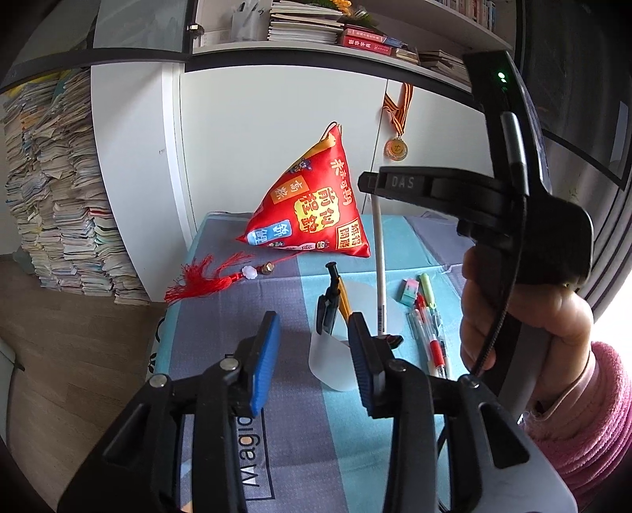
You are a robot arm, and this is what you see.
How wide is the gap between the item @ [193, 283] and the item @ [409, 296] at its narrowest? 219 mm.
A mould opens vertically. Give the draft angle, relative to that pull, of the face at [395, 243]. 90°.
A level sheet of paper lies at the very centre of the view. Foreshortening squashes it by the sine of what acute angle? 40°.
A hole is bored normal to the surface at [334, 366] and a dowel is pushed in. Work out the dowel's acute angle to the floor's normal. 90°.
